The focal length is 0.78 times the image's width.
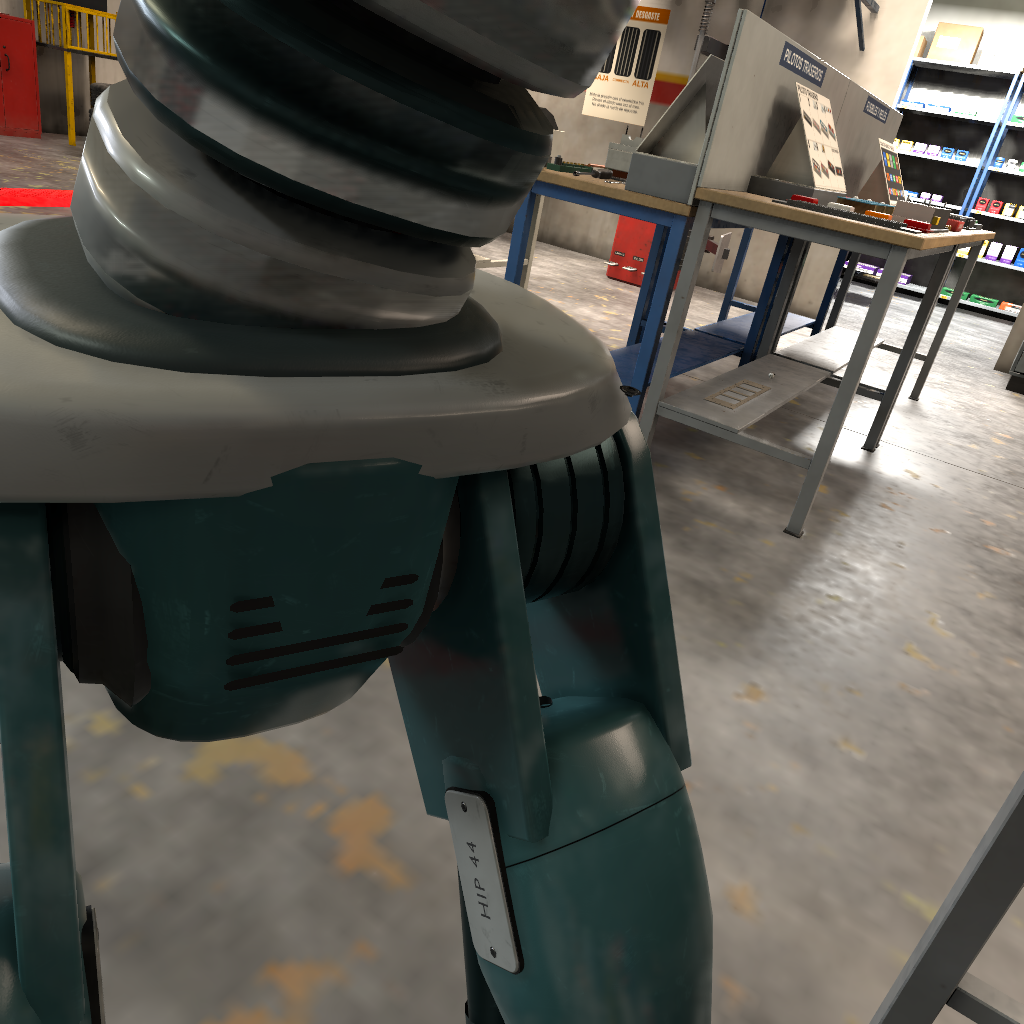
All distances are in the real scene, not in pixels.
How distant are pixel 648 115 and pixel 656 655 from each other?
21.859ft

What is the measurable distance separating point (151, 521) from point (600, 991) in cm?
26.0

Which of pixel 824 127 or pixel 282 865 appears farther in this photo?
pixel 824 127

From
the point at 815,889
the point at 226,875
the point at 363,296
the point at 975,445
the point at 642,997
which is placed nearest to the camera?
the point at 363,296

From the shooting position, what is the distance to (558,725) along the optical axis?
1.220 ft

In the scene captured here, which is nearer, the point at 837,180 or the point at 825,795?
the point at 825,795

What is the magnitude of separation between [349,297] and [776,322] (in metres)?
3.322

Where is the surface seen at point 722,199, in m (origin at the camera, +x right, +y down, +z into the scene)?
(0.566, -0.840, 2.179)

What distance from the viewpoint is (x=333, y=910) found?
1030 millimetres

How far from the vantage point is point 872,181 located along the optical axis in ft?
11.137

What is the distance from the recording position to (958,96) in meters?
7.796

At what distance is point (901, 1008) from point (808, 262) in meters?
5.793

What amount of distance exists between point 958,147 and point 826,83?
6464 millimetres

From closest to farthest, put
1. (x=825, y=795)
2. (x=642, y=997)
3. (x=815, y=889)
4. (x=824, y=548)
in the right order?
(x=642, y=997) < (x=815, y=889) < (x=825, y=795) < (x=824, y=548)

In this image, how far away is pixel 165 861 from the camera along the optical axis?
1.049m

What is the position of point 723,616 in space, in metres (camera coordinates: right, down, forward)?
(0.487, 0.241, 1.867)

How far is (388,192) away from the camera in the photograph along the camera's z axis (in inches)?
8.95

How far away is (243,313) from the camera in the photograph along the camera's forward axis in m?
0.237

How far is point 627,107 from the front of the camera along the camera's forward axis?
246.76 inches

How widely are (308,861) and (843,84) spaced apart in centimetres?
309.1

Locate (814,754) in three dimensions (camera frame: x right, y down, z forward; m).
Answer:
(0.553, 0.444, 1.482)

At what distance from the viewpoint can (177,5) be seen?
0.193 m

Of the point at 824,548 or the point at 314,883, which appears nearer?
the point at 314,883
